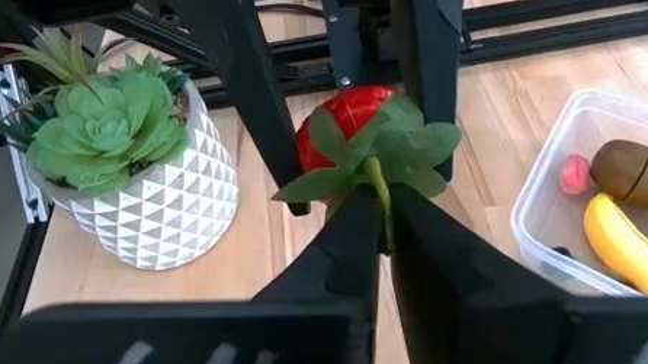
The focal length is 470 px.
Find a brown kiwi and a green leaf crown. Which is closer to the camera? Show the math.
Brown kiwi: pixel (637, 168), depth ≈ 36.6 cm
Green leaf crown: pixel (379, 152), depth ≈ 11.0 cm
Comparison: 11.0 < 36.6
Closer: green leaf crown
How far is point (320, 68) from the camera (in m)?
0.513
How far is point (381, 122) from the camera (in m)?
0.110
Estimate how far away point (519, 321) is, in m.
0.043
